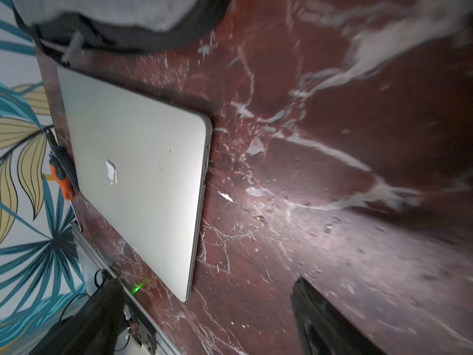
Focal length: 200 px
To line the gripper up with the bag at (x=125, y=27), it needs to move 6.4 cm left.
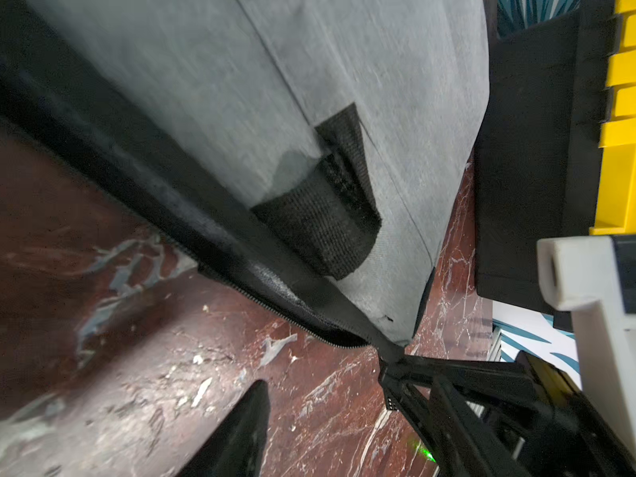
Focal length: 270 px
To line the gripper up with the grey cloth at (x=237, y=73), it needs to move 3.3 cm left.
